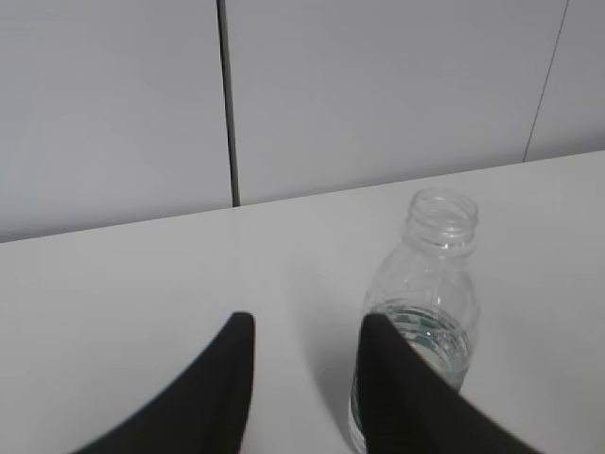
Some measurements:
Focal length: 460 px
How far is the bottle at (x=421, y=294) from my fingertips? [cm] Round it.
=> 11 cm
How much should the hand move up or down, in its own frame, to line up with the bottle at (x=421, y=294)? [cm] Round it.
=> down: 4 cm
